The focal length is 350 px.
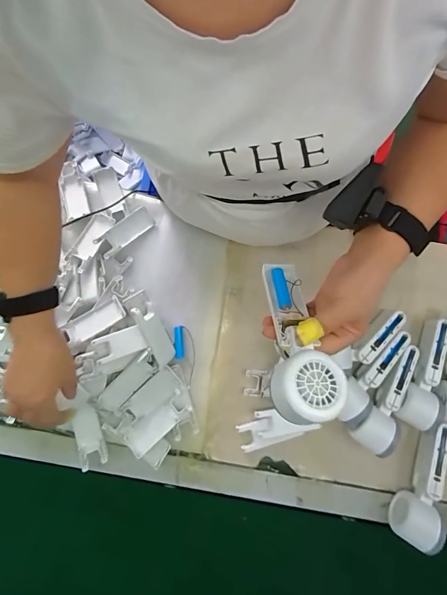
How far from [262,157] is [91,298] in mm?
402

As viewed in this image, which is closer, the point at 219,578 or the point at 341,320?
the point at 341,320

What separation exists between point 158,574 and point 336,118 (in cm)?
67.5

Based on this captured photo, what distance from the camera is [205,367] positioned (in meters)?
0.593

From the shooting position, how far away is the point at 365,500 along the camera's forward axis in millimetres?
583

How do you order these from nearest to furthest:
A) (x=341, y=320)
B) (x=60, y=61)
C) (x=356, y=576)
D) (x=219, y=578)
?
(x=60, y=61)
(x=341, y=320)
(x=356, y=576)
(x=219, y=578)

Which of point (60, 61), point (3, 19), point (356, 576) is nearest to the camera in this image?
point (3, 19)

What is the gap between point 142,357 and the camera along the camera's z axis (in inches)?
21.81

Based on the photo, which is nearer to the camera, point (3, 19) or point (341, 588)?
point (3, 19)

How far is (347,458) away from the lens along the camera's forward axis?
0.586 metres

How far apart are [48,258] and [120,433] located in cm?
30.3

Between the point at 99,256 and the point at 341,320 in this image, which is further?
the point at 99,256

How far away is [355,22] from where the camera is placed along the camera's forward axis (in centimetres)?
17.3

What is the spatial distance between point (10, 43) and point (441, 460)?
26.99 inches

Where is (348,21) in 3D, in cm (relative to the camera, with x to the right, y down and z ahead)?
(7.0, -15.5, 17.3)

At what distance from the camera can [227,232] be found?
1.679 feet

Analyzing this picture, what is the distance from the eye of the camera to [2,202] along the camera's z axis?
13.93 inches

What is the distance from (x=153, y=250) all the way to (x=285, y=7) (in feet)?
1.538

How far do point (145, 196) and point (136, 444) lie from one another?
1.306 ft

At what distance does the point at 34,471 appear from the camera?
0.560m

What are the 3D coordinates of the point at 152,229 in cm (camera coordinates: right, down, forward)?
(-12.5, -12.3, 60.0)

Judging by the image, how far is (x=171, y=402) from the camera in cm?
57.2

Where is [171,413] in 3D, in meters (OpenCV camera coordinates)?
(-0.079, 0.169, 0.568)
